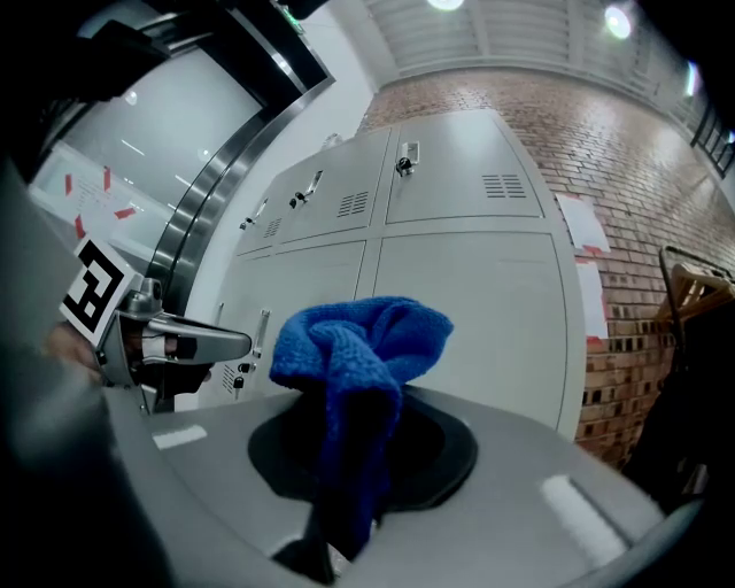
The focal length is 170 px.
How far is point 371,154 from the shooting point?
0.402m

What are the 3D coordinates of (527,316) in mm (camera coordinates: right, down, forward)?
(189, 27, 162)

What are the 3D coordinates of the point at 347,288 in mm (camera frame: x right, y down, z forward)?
(-34, -8, 283)

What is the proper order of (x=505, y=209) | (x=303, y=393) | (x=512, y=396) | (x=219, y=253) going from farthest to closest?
(x=219, y=253) → (x=505, y=209) → (x=512, y=396) → (x=303, y=393)

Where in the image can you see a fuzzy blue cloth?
(357, 339)

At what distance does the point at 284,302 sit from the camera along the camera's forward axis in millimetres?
343

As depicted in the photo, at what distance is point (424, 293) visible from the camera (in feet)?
0.744

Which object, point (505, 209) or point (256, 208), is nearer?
point (505, 209)

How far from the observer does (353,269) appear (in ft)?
0.957

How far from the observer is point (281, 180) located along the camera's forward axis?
0.621 metres

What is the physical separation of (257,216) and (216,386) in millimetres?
620

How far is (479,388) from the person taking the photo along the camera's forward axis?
0.162 m

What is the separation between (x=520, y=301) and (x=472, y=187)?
0.677 ft

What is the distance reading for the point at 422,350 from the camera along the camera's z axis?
0.281 feet

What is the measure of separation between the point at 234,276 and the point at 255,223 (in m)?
0.224

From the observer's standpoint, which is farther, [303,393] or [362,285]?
[362,285]

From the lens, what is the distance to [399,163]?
29.6cm

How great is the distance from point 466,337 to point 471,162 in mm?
330
